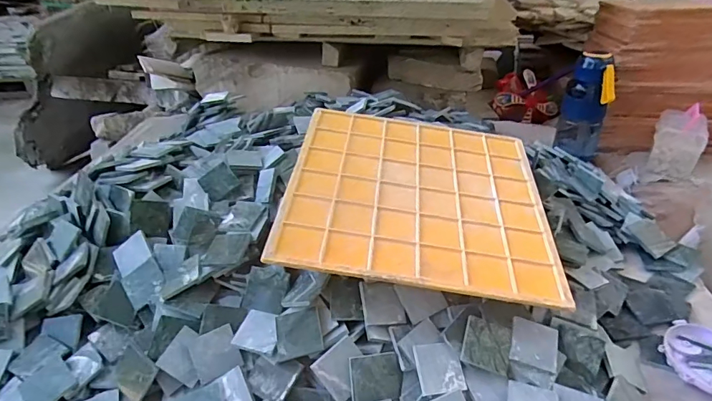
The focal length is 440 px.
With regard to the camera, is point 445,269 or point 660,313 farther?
point 660,313

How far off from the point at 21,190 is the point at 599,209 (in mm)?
1903

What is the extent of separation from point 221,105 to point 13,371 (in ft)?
1.746

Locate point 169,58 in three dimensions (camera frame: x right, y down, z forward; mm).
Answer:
(-507, -386, 1205)

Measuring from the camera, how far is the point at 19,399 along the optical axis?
18.89 inches

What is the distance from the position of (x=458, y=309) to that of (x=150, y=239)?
15.97 inches

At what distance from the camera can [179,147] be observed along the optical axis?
739 millimetres

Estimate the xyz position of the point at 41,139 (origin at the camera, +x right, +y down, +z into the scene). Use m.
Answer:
(-1.039, -0.200, 1.463)

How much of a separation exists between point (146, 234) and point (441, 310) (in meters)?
0.397

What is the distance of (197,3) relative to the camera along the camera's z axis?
1.003 metres

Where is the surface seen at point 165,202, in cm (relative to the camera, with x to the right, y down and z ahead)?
(-26.0, 0.2, 60.6)

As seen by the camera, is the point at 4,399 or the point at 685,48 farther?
the point at 685,48

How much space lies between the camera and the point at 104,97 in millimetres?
1365

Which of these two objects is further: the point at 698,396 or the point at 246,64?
the point at 246,64

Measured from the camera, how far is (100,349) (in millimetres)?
525

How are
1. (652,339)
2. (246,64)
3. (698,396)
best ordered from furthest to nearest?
1. (246,64)
2. (652,339)
3. (698,396)

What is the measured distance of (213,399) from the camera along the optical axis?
46.4 centimetres

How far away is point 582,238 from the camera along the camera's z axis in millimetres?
583

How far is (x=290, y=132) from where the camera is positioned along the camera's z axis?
81.3 centimetres

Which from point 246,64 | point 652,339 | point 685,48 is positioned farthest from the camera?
point 246,64

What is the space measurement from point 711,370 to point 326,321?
0.424 meters

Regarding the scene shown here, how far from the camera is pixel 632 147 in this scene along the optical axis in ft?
3.162

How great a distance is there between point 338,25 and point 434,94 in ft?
1.027
